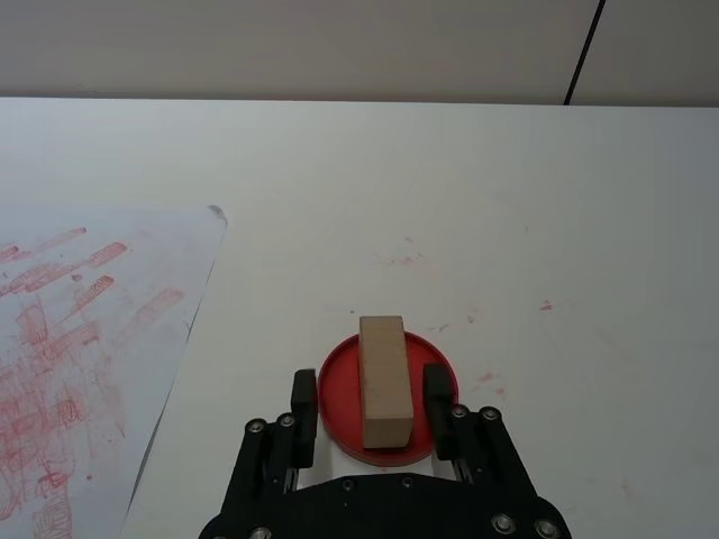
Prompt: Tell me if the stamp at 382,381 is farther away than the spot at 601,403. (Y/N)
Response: N

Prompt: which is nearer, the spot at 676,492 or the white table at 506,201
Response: the spot at 676,492

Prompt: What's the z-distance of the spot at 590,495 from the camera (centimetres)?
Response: 17.7 centimetres

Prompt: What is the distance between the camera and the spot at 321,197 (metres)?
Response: 0.301 metres

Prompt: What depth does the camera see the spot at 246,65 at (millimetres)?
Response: 367 millimetres

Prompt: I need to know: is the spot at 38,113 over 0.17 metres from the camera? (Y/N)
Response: Y

